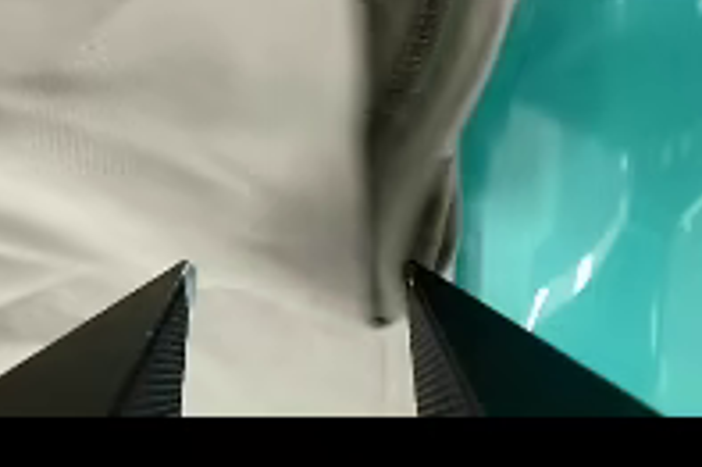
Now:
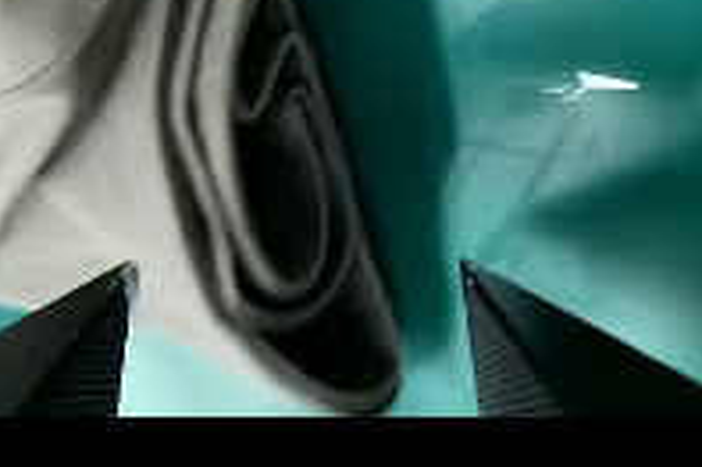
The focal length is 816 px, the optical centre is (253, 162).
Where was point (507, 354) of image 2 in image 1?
on the gripper
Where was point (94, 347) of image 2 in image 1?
on the gripper
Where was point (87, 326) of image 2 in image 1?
on the gripper
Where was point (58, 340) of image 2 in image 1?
on the gripper
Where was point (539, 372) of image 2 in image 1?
on the gripper
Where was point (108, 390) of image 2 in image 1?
on the gripper
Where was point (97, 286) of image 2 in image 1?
on the gripper
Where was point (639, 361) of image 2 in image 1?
on the gripper
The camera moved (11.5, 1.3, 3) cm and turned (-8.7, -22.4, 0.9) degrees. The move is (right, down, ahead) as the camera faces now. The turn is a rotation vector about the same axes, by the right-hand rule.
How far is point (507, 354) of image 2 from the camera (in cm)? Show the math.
Match in image 1: it moves with the camera, so can't triangulate
Depth by eye: about 14.5 cm
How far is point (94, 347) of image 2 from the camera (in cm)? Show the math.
Match in image 1: it moves with the camera, so can't triangulate
Depth by eye: about 14.1 cm
